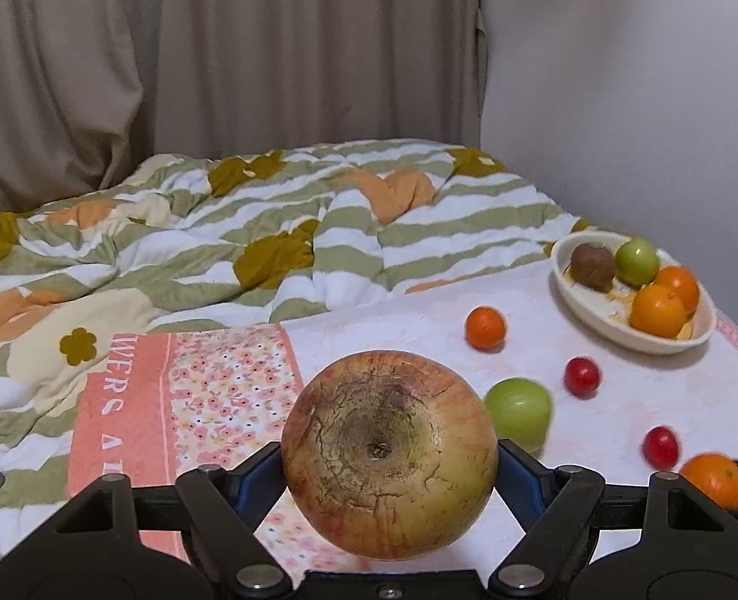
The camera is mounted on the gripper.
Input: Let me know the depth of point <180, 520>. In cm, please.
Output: 9cm.
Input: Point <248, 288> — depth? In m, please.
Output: 0.75m.
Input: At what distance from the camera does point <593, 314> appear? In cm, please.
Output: 36cm.
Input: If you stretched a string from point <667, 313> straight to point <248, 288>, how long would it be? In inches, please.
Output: 25in.
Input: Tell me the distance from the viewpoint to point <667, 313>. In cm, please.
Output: 35cm.
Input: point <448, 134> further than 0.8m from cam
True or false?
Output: True.
